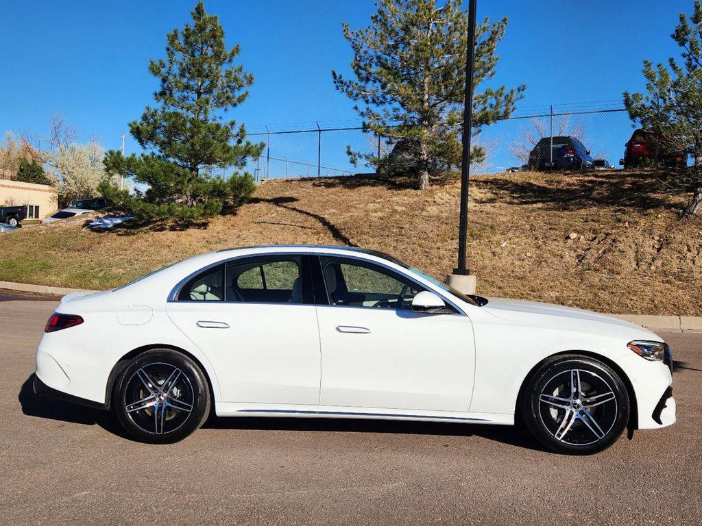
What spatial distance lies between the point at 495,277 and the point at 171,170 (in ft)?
36.7

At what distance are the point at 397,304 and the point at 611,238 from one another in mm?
12331

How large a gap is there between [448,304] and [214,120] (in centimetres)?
1734

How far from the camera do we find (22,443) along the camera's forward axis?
167 inches

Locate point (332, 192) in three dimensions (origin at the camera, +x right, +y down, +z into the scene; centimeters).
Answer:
(-79, -298, 2380)

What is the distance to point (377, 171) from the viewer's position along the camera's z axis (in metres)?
23.8

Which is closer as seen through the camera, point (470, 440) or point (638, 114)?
point (470, 440)

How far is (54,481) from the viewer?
11.8ft

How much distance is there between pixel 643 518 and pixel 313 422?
2.56m

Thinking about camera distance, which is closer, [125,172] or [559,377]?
[559,377]

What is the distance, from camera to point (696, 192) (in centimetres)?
1522

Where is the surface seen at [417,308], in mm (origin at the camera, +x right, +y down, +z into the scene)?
(479, 330, 4098)

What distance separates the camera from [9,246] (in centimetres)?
2109

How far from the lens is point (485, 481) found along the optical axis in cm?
365

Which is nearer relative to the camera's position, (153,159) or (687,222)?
(687,222)

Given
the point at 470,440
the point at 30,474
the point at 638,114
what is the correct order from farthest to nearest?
the point at 638,114, the point at 470,440, the point at 30,474

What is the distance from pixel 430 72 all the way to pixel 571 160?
7.51m

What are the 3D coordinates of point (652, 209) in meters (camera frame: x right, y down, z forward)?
(8.67, -1.53, 16.25)

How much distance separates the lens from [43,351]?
4.36m

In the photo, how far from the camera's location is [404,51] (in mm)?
20203

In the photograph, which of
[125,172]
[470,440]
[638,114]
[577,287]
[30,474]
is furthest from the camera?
[125,172]

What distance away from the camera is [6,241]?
2195 cm

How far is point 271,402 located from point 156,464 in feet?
2.89
